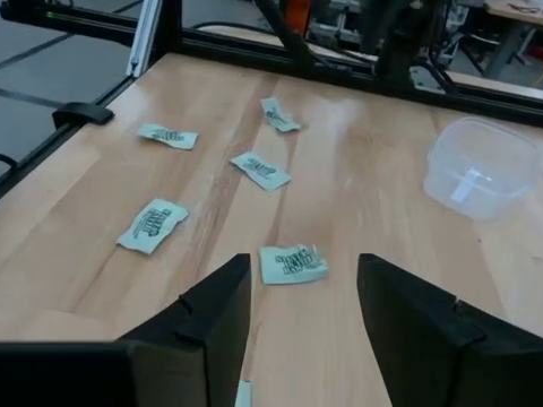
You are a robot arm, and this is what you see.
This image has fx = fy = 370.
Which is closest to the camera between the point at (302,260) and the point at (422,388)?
the point at (422,388)
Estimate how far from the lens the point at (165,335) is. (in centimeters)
~6 centimeters
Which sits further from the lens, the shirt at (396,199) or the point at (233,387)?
I don't see the shirt anywhere in the frame.
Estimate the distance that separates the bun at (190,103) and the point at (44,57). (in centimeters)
No bun in view, so I can't say.
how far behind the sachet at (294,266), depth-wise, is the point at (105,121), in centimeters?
~12 centimeters
